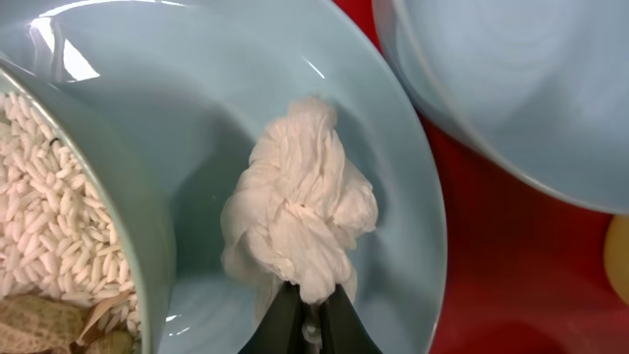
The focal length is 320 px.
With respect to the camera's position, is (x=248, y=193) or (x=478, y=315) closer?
(x=248, y=193)

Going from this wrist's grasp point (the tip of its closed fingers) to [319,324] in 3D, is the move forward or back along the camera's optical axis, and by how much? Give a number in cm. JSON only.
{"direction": "back", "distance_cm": 2.1}

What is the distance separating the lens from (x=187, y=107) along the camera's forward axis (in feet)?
0.317

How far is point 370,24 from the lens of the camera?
0.319 ft

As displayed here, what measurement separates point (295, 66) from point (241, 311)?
0.081 metres

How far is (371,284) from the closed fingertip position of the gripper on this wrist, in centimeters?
2.2

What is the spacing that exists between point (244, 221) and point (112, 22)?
2.67 inches

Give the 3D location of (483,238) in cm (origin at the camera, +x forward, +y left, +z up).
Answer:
(11.3, -6.0, -2.2)

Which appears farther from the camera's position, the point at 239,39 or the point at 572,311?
the point at 572,311

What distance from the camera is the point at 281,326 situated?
0.207ft

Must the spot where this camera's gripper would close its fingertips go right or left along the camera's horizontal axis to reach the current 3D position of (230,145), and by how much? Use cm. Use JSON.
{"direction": "left", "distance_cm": 2.5}

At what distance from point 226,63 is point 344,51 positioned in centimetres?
3.6

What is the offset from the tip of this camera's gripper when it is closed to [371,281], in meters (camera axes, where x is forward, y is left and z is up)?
(0.010, -0.019, 0.000)

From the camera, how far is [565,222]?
0.115 metres

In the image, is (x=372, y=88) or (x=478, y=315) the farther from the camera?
(x=478, y=315)

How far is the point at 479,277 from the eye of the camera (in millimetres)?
116

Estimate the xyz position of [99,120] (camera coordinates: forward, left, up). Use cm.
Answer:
(9.0, 6.1, 1.6)

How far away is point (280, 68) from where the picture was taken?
0.094 m

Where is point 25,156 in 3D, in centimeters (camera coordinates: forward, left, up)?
(8.6, 7.9, 0.6)

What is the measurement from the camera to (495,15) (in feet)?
0.331

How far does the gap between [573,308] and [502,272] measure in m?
0.035

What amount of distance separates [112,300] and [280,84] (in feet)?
0.257

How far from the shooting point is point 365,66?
83 mm

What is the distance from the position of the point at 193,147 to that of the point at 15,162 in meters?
0.046

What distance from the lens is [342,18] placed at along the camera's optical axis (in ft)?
0.258
